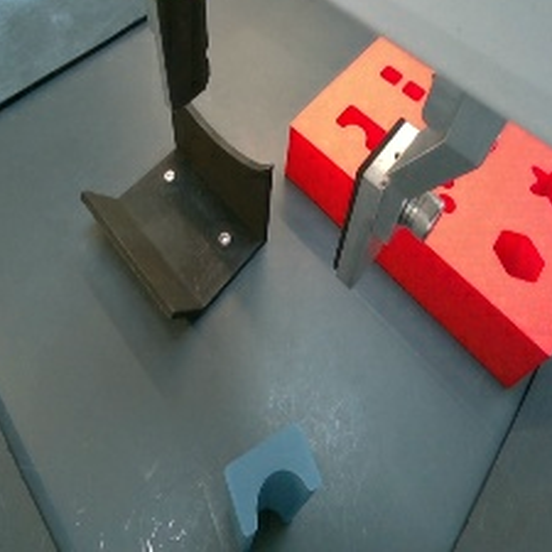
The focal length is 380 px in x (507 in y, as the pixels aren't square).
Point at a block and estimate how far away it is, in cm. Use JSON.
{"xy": [280, 474], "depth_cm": 17.6}
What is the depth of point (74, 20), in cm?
44.3
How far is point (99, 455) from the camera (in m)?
0.26
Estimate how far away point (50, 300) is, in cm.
31.5
